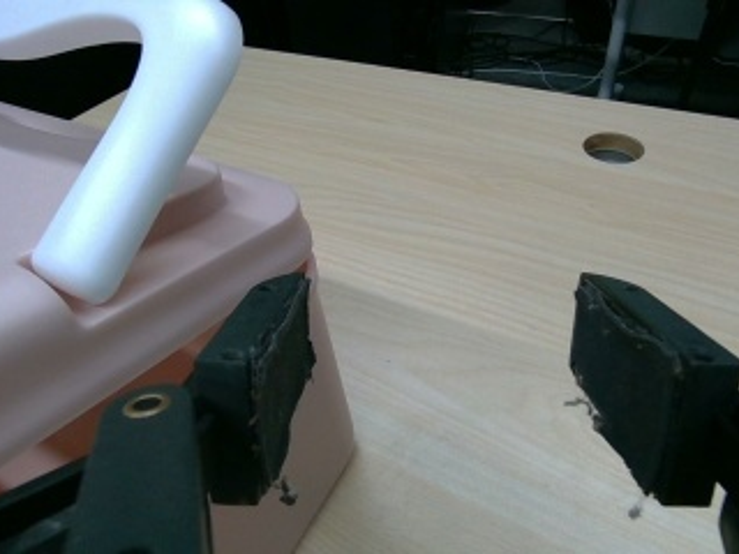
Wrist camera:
camera depth of pixel (735, 377): 65mm.
greater camera distance (pixel (340, 268), pixel (236, 328)): Pixel (340, 268).
pixel (333, 492) distance from lens: 243mm.
pixel (673, 250) depth value: 324mm.
estimated depth of pixel (121, 190): 121mm.
camera-to-pixel (626, 335) distance: 79mm.
